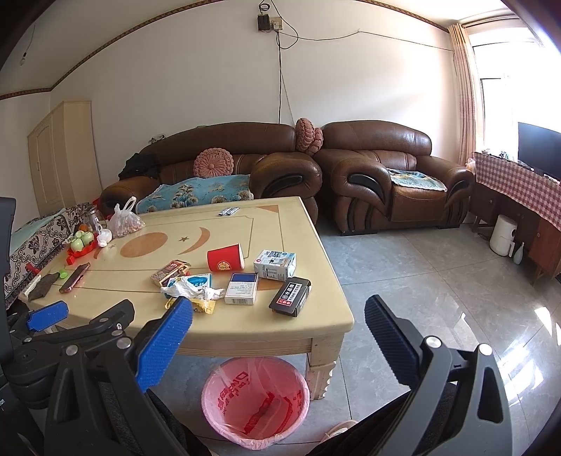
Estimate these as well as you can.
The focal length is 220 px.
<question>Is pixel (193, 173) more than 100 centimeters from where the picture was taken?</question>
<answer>Yes.</answer>
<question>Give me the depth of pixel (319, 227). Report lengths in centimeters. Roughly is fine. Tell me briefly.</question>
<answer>The z-distance from the camera to pixel (319, 227) is 178 centimeters.</answer>
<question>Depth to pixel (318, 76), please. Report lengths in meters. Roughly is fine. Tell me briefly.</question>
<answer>Pixel (318, 76) appears at a camera distance of 1.77 meters.</answer>
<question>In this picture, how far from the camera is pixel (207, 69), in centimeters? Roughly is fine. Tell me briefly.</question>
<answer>Relative to the camera, pixel (207, 69) sits at a depth of 170 centimeters.</answer>
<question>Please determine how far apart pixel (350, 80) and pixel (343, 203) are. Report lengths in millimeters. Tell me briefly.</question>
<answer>Measured in 3D, the distance from pixel (350, 80) to pixel (343, 203) is 1506 millimeters.</answer>
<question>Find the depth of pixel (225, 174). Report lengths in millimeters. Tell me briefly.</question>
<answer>The camera sees pixel (225, 174) at a depth of 1773 millimeters.</answer>
